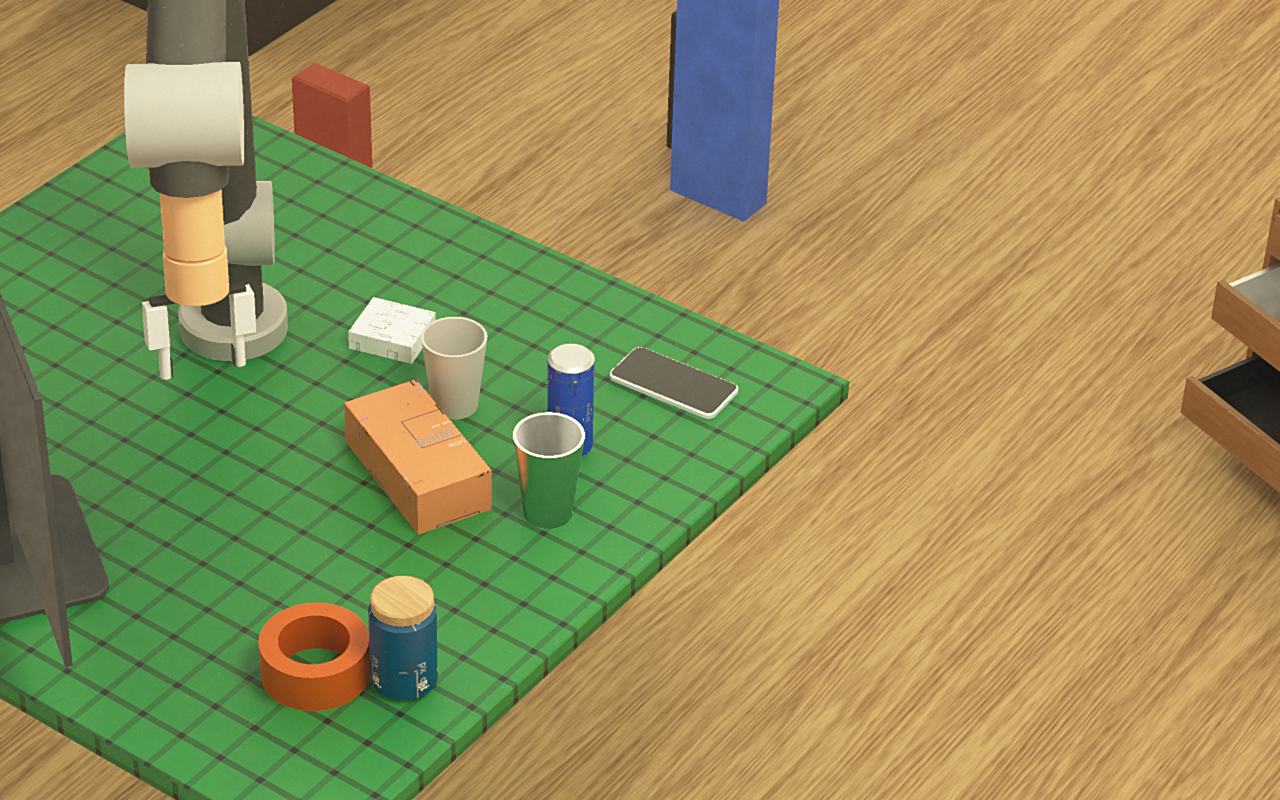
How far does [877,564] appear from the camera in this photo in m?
4.843

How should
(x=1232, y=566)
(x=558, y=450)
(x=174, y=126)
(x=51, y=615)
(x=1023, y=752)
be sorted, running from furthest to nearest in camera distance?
(x=1232, y=566), (x=1023, y=752), (x=558, y=450), (x=51, y=615), (x=174, y=126)

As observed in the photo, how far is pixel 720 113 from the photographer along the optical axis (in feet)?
17.830

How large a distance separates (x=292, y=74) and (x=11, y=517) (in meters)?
2.541

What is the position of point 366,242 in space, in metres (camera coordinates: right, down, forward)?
(-0.343, -0.198, 3.989)

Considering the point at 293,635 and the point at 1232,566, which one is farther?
the point at 1232,566

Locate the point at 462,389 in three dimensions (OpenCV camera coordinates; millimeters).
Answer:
(-206, -12, 3686)

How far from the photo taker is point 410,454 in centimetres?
357.3

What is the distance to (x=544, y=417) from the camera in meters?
3.551

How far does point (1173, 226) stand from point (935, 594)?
1089mm

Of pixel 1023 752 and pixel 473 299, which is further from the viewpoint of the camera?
pixel 1023 752

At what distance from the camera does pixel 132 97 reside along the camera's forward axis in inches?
117.91

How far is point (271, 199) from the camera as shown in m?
3.733

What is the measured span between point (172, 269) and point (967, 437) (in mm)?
2224

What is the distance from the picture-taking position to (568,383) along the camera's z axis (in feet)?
11.782

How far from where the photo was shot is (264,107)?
5781mm

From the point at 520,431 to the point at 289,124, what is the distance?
2.319 metres
